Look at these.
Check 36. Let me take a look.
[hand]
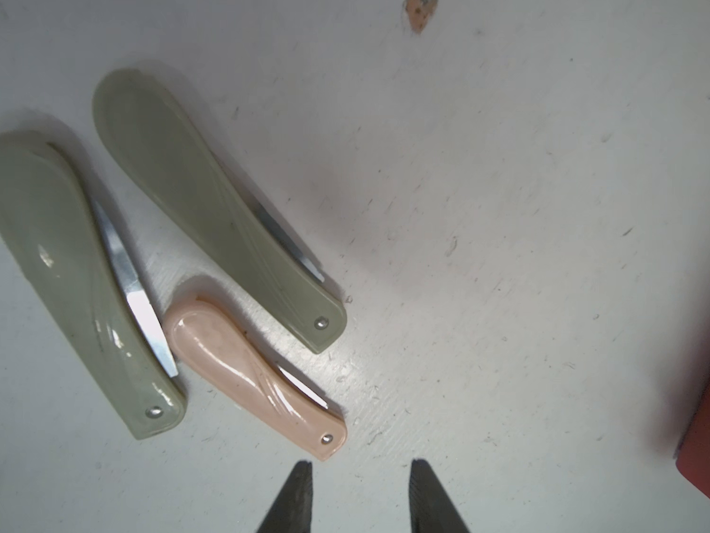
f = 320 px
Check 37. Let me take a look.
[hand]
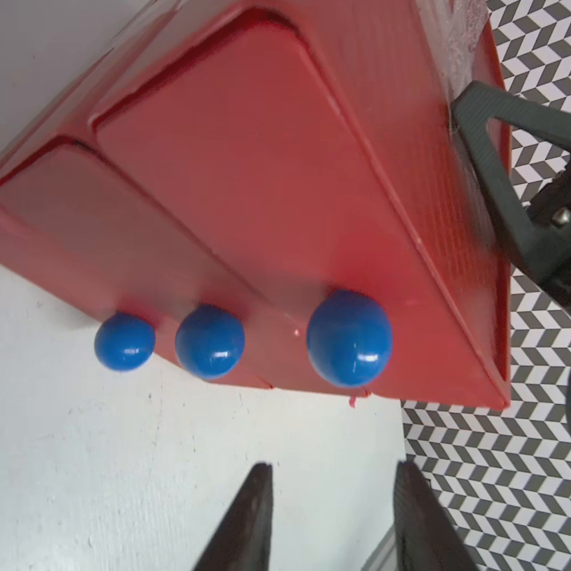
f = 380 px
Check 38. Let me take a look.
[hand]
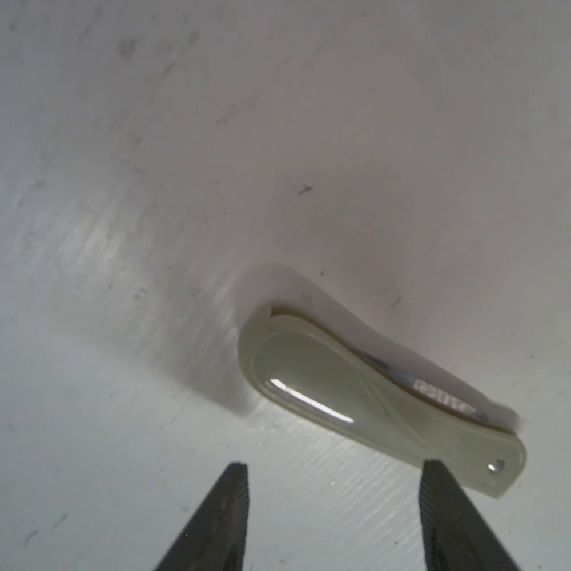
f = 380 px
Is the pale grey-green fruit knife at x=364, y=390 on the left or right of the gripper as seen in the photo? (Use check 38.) Right, judging by the image.
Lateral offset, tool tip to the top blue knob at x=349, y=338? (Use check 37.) 1.5 cm to the right, more or less.
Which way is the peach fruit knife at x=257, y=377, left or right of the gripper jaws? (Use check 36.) Left for the peach fruit knife at x=257, y=377.
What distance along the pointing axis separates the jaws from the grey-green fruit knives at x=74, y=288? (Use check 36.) About 2.4 cm along the axis.
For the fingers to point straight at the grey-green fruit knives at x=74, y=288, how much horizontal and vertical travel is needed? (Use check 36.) Needs 8.0 cm to the left and 4.2 cm up to point at the grey-green fruit knives at x=74, y=288.
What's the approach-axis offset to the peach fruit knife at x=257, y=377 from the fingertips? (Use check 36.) 3.7 cm forward.
